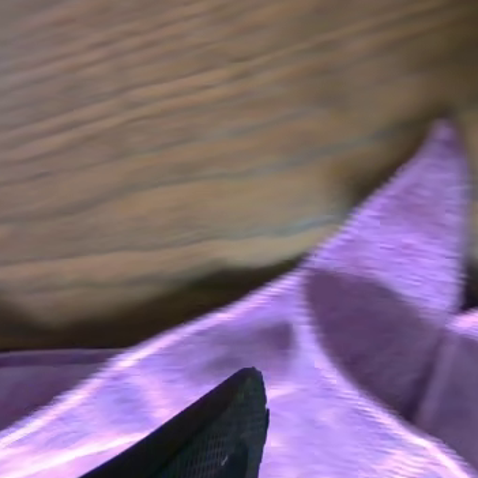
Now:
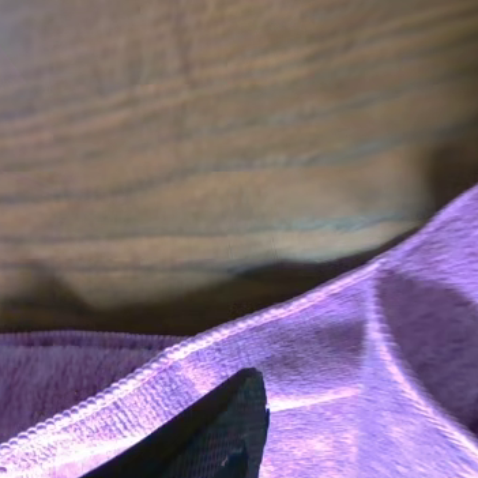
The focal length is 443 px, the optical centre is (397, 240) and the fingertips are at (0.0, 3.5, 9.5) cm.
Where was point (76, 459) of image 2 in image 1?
[33, 471]
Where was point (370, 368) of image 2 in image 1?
[304, 363]
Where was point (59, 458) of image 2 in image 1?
[14, 471]
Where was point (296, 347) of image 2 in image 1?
[235, 348]
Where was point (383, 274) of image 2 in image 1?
[311, 273]
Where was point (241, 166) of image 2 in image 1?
[182, 181]
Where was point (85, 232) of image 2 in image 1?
[35, 252]
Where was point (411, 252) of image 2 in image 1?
[336, 251]
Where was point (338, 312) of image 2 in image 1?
[272, 312]
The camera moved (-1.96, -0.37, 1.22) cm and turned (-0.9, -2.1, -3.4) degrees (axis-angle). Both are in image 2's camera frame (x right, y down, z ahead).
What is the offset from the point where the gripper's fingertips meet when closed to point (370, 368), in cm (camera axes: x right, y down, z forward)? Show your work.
In image 1: (304, 363)
Lens distortion: small
With the camera's turn undone = (304, 363) rotated by (0.9, 2.1, 3.4) degrees = (314, 350)
Shift in x = 314 - 370 = -56 px
Pixels from centre = 314 - 397 = -83 px
Depth = (focal length * move right - pixels from centre * move ahead) / shift = (443 * (-1.96) - (-83) * 1.22) / (-56) = (-868.28 - (-101.26)) / (-56) = -767.02 / (-56) = 13.7 cm
Right of the camera = (x - centre x) * depth / focal length = (370 - 397) * 13.7 / 443 = -0.8 cm
Down from the camera = (y - centre y) * depth / focal length = (368 - 240) * 13.7 / 443 = 4.0 cm
From the fingertips = (right, down, depth) - fingertips = (-0.8, 4.0, 13.7) - (0.0, 3.5, 9.5) = (-0.8, 0.5, 4.2) cm
Would closing now pinch that exact spot? no
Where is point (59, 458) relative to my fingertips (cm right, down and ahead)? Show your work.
In image 1: (14, 471)
Lens distortion: small
With the camera's turn undone = (14, 471) rotated by (0.9, 2.1, 3.4) degrees = (32, 434)
Shift in x = 32 - 59 = -27 px
Pixels from centre = 32 - 397 = -365 px
Depth = (focal length * move right - pixels from centre * move ahead) / shift = (443 * (-1.96) - (-365) * 1.22) / (-27) = (-868.28 - (-445.3)) / (-27) = -422.98 / (-27) = 15.7 cm
Right of the camera ~ -12.2 cm
Down from the camera ~ 7.8 cm
From the fingertips = (right, down, depth) - fingertips = (-12.2, 7.8, 15.7) - (0.0, 3.5, 9.5) = (-12.2, 4.3, 6.2) cm
Would closing now pinch that exact spot? no
